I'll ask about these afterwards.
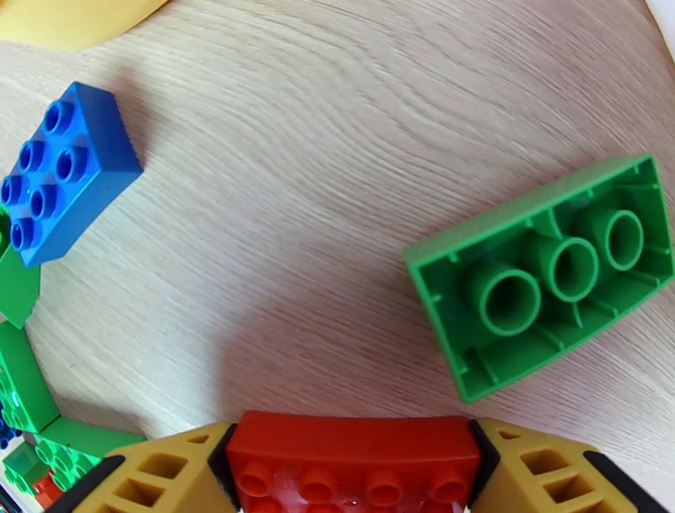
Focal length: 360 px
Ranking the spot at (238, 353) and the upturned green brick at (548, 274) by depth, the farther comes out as the spot at (238, 353).
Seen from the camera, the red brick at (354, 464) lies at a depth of 71 mm.
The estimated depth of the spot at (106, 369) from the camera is 96 mm.
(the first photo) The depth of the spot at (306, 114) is 78 mm.
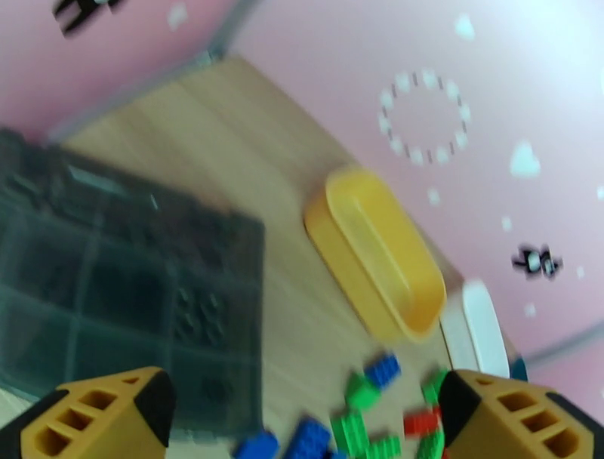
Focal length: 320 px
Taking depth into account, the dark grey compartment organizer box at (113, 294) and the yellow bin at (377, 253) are 390 mm apart.
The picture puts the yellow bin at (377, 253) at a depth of 489 mm.
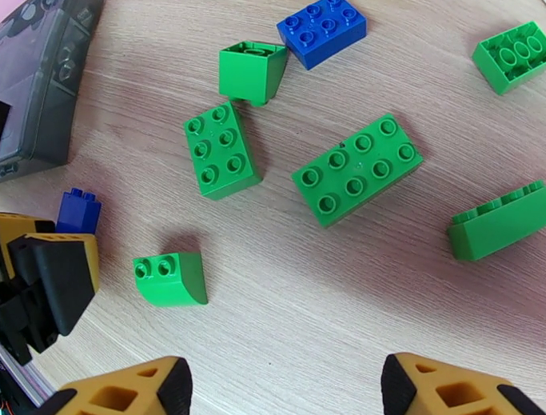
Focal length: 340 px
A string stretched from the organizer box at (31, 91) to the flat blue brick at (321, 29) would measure 214 mm.
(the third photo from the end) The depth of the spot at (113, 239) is 87 mm.
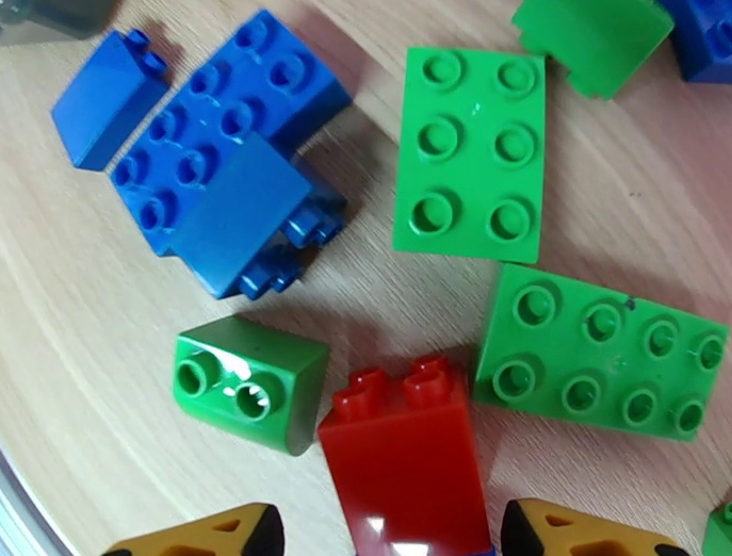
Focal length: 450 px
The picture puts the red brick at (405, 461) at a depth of 86 mm.
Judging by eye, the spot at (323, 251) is 119 mm from the camera.
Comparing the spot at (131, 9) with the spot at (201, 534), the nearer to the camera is the spot at (201, 534).
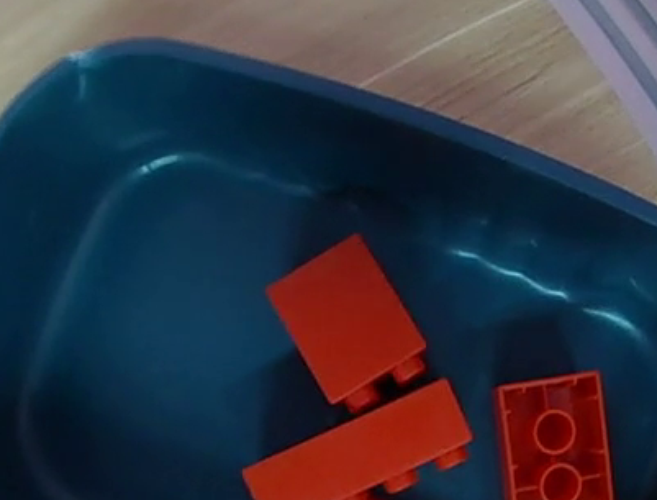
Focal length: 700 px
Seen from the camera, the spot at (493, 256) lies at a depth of 220 mm.
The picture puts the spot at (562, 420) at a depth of 188 mm.
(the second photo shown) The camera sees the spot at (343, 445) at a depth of 286 mm.
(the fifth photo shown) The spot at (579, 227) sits 180 mm from the camera.
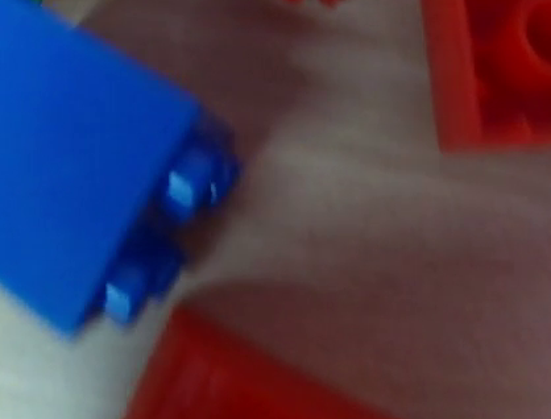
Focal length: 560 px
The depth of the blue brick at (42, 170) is 61 mm.
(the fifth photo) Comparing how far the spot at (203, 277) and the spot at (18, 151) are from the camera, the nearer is the spot at (18, 151).
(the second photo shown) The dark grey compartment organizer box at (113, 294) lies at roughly 190 mm from the camera.
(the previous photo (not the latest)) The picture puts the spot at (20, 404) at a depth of 225 mm.
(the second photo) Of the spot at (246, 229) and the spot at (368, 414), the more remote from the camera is the spot at (368, 414).
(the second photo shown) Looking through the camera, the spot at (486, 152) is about 488 mm away.
